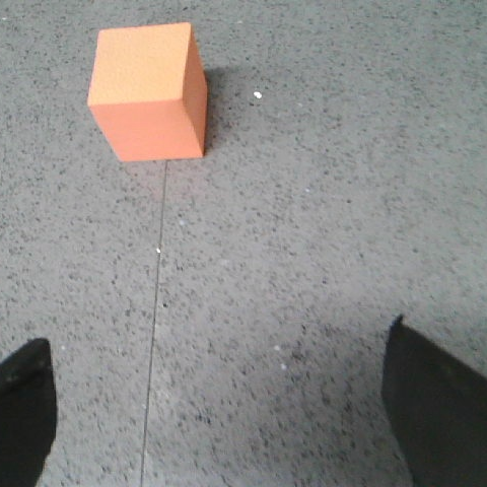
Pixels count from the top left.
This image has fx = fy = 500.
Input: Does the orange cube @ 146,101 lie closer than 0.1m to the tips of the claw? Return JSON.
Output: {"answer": false}
